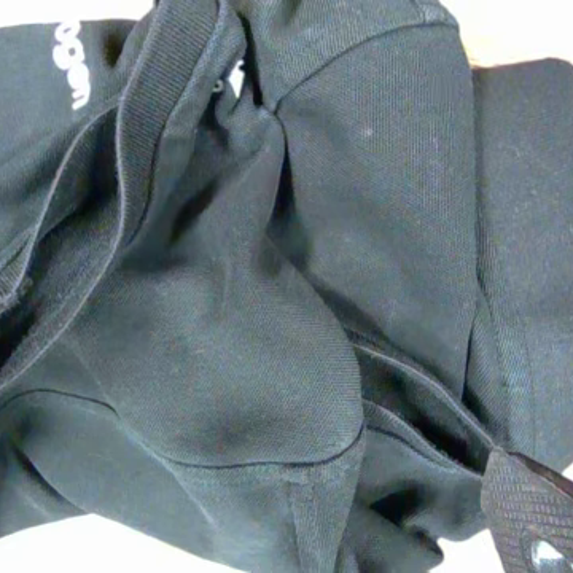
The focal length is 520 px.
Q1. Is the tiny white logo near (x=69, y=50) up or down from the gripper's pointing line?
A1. Move the gripper up.

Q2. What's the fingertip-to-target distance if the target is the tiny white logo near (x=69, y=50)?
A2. My estimate: 15.9 centimetres.

